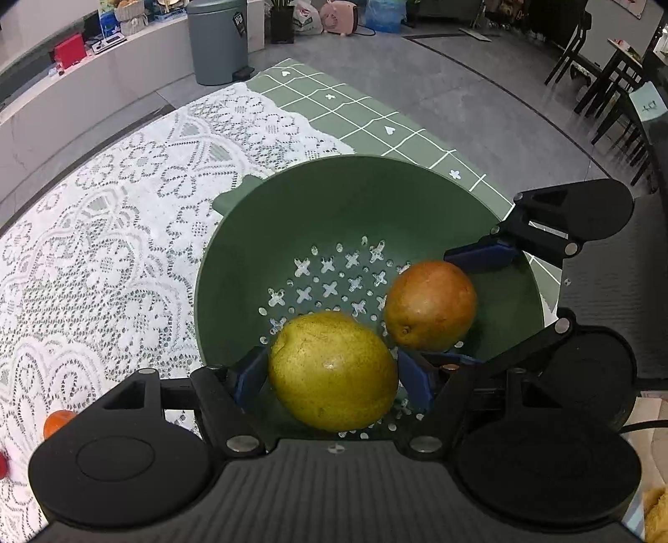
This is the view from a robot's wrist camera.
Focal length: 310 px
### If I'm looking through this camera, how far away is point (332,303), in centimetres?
I'd estimate 23.7 cm.

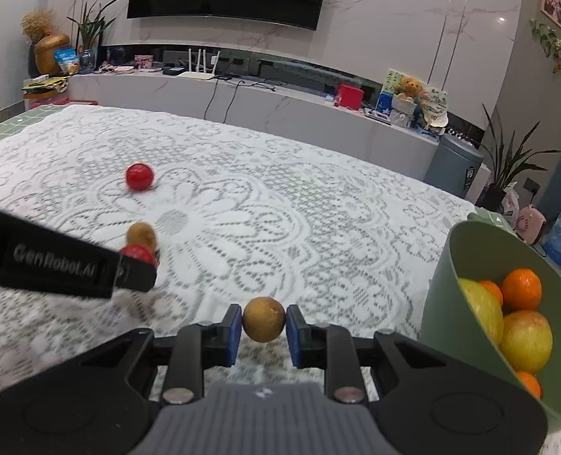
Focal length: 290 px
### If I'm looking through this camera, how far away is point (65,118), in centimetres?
I'd estimate 45.5 cm.

